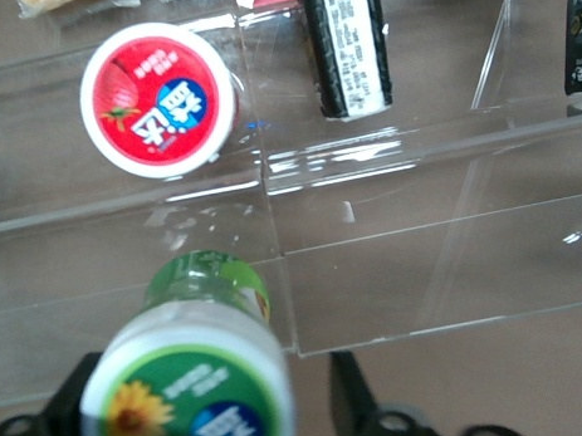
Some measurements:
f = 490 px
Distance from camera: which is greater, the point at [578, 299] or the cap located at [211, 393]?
The point at [578, 299].
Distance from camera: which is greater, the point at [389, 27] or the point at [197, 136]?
The point at [389, 27].
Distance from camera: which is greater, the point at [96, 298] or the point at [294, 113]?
The point at [294, 113].
